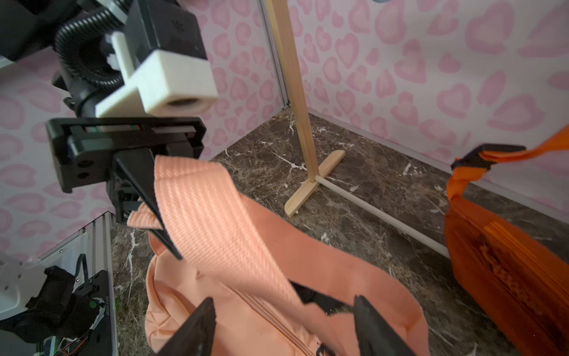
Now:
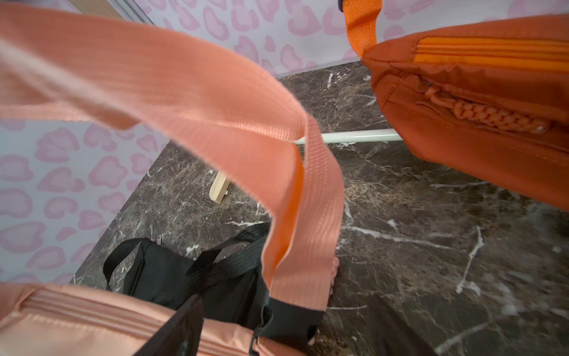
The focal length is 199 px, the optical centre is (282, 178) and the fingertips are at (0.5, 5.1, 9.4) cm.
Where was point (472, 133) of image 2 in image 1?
[498, 289]
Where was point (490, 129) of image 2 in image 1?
[511, 293]
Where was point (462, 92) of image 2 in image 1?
[504, 263]
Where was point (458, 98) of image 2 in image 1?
[500, 262]
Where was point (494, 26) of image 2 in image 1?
[540, 250]
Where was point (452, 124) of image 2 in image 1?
[489, 275]
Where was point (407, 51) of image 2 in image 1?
[482, 220]
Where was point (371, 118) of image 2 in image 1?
[430, 223]
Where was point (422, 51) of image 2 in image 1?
[491, 227]
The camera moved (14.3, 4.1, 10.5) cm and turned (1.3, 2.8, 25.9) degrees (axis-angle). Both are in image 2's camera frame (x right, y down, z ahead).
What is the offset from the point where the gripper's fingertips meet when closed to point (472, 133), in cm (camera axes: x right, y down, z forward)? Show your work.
In image 1: (498, 289)
Lens distortion: small, but non-square pixels can throw off triangulation
Depth ≈ 16.7 cm
Right of the camera ≈ 16.0 cm
Down from the camera ≈ -3.5 cm
From the fingertips = (right, down, depth) − fingertips = (16.0, -3.5, 16.7) − (0.5, 5.1, 9.4) = (15.5, -8.6, 7.3) cm
Is that point where the fingertips would close? no
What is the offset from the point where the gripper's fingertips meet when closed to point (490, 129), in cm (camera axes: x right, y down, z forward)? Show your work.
In image 1: (511, 293)
Lens distortion: small, but non-square pixels can throw off triangulation
Depth ≈ 16.3 cm
Right of the camera ≈ 17.1 cm
Down from the camera ≈ -3.7 cm
From the fingertips = (right, down, depth) − fingertips = (17.1, -3.7, 16.3) − (0.5, 5.1, 9.4) = (16.6, -8.8, 6.9) cm
Is that point where the fingertips would close? no
